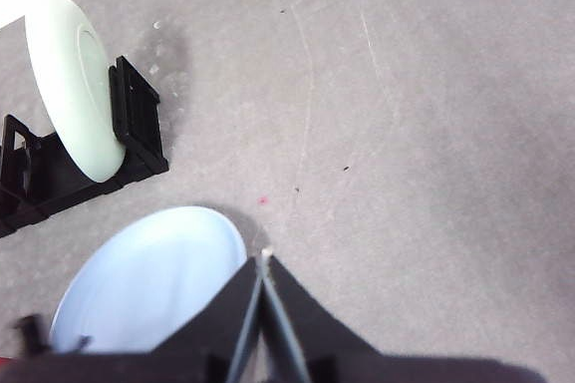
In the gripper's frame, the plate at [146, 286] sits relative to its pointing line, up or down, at 19.5 centimeters down.
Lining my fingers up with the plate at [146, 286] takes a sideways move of 11.8 centimeters left.
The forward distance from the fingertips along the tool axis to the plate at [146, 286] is 27.3 centimeters.
